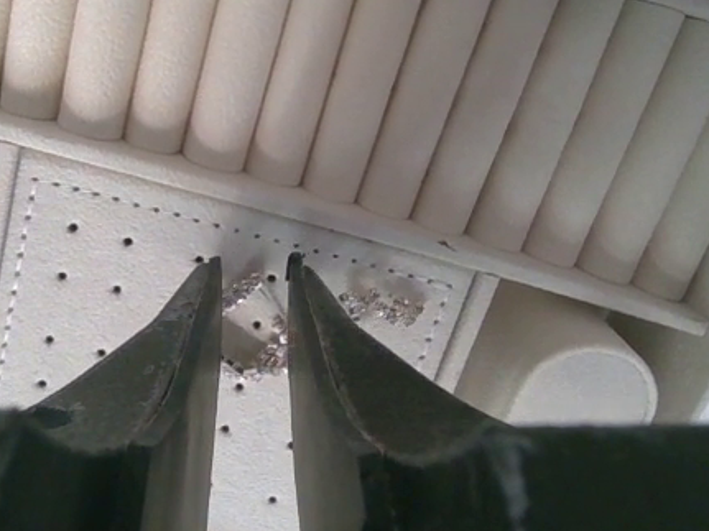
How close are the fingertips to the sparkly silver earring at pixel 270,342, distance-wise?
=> 0.021 m.
